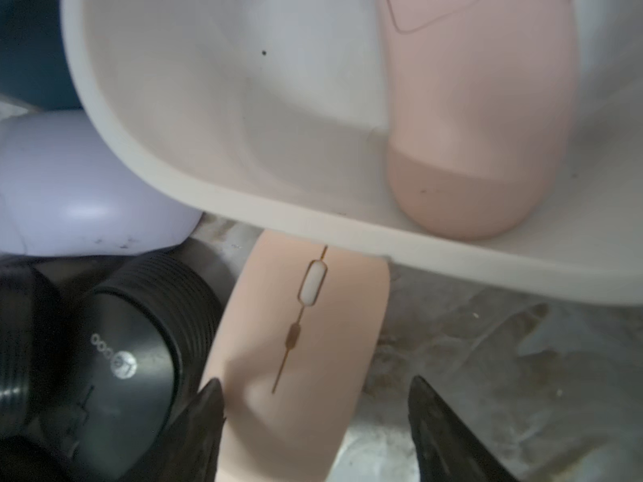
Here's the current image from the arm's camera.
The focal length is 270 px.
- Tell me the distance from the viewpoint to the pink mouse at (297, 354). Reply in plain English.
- The pink mouse at (297, 354) sits 92 millimetres from the camera.
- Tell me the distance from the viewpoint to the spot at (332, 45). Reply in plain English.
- The spot at (332, 45) sits 115 millimetres from the camera.
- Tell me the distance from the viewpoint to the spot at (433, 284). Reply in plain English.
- The spot at (433, 284) sits 113 millimetres from the camera.
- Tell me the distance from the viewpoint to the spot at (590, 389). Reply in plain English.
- The spot at (590, 389) sits 105 millimetres from the camera.
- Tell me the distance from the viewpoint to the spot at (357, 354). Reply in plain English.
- The spot at (357, 354) sits 92 millimetres from the camera.
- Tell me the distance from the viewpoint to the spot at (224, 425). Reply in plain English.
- The spot at (224, 425) sits 93 millimetres from the camera.
